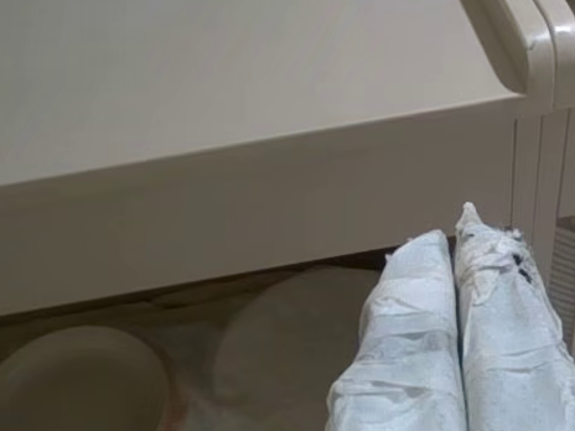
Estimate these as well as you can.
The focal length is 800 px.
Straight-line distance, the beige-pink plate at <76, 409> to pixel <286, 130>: 51.8 cm.
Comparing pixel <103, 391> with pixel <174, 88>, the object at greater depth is pixel <103, 391>.
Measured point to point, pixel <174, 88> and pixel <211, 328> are 44.5 cm apart.
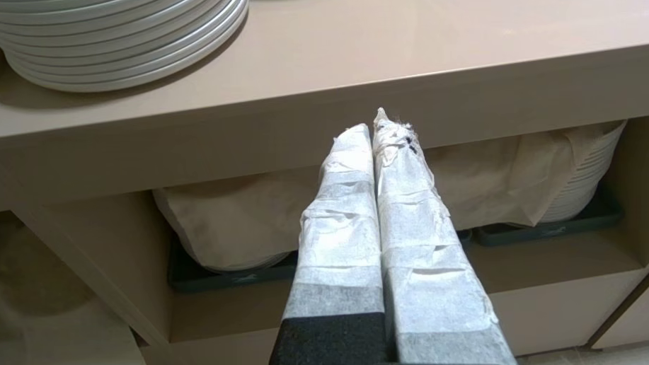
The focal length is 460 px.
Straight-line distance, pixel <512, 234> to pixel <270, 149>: 54.8 cm.
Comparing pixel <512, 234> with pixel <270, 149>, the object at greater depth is pixel <512, 234>.
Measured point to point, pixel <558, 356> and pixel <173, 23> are 111.7 cm apart.
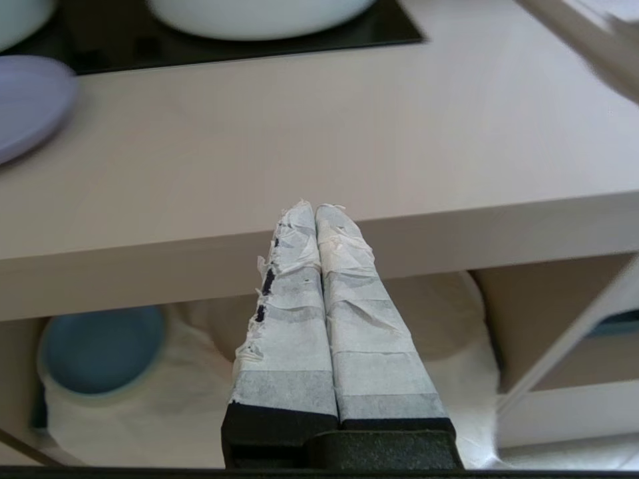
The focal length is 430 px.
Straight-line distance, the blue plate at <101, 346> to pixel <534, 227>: 65.6 cm.
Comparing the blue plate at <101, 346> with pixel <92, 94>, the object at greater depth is the blue plate at <101, 346>.
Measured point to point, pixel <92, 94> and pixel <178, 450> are 55.3 cm apart.
